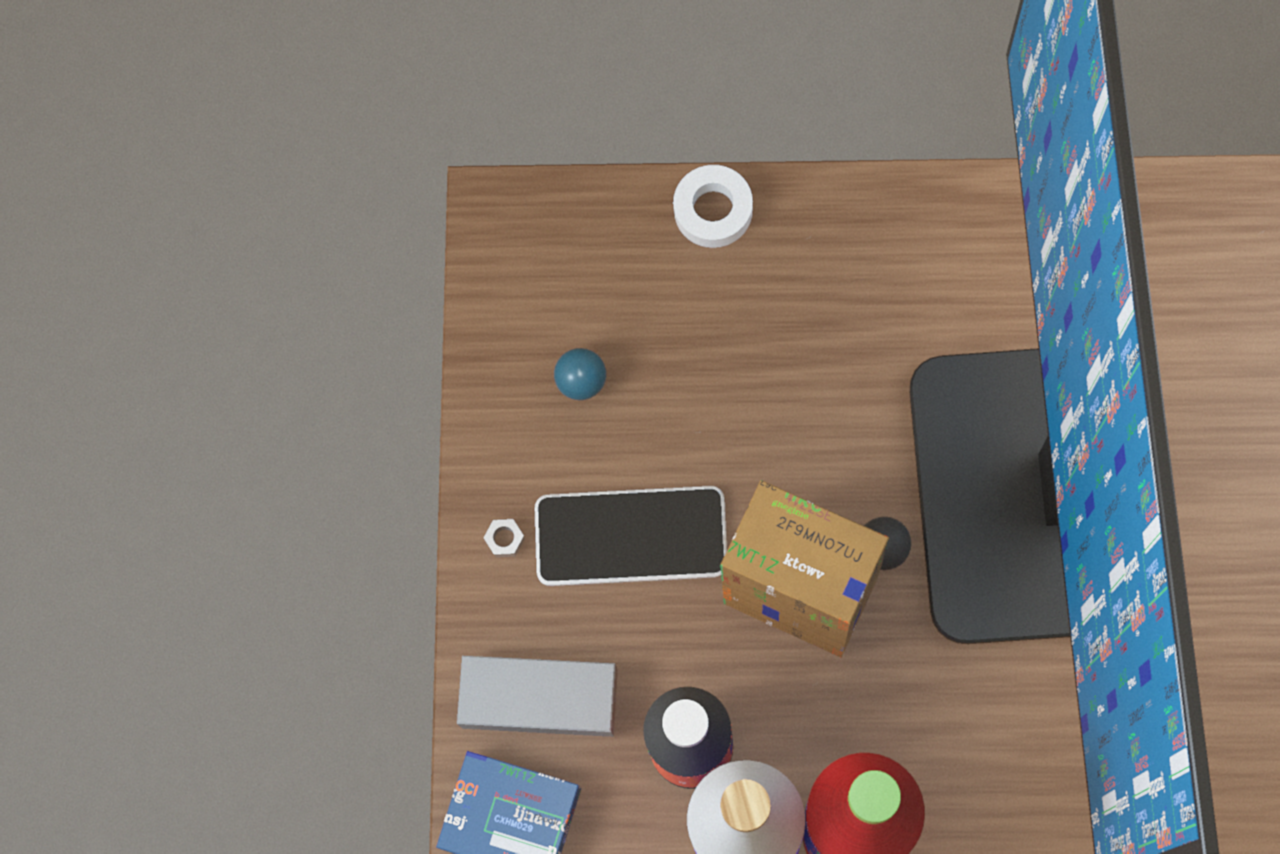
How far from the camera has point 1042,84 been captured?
4.850 feet

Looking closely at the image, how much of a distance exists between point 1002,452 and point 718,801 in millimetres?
411

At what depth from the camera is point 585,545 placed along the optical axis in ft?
5.57

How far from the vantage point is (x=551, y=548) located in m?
1.70

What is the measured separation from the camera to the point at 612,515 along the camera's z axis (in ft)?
5.58

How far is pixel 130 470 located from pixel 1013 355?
125.2cm

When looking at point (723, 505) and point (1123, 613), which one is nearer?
point (1123, 613)

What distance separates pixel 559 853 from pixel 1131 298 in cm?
64.6

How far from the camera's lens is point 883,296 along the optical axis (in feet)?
5.71

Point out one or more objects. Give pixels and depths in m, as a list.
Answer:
- ball [580,374]: 1.697 m
- box [801,568]: 1.532 m

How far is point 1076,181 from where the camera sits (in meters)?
1.37

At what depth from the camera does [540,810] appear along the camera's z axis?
1629mm

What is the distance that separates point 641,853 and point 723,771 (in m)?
0.21

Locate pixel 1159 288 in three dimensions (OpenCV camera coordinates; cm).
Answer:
(39.6, -10.6, 173.1)

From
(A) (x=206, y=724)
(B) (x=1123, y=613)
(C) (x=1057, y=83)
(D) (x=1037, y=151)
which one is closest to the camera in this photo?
(B) (x=1123, y=613)

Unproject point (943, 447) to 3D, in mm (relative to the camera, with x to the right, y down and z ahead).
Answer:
(227, 15, 1699)

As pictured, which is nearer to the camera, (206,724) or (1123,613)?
(1123,613)

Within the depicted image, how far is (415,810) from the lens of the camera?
8.196 feet
